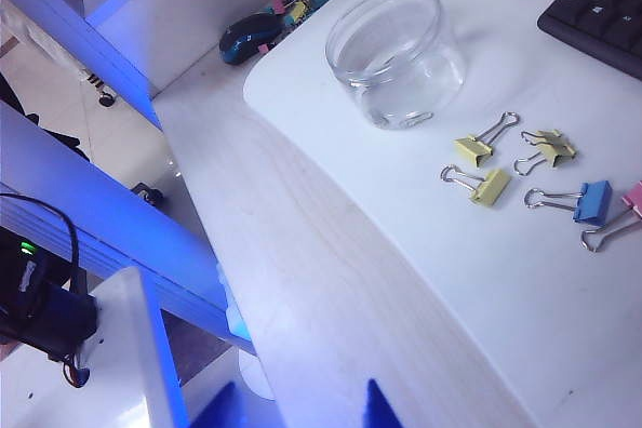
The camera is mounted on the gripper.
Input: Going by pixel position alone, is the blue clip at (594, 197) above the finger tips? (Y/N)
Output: Y
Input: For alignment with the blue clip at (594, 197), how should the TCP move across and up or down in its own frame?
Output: 14.9 centimetres right; 7.2 centimetres down
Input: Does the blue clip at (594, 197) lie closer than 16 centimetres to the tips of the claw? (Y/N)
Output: N
